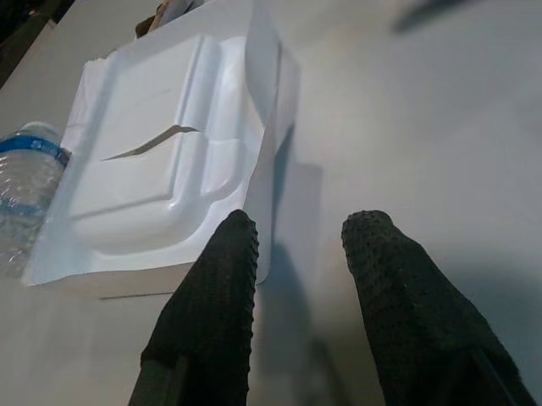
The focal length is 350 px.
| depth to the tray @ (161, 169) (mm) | 139 |
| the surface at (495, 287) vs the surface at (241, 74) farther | surface at (241, 74) |
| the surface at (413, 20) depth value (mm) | 146 |
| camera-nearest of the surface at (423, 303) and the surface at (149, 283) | surface at (423, 303) |
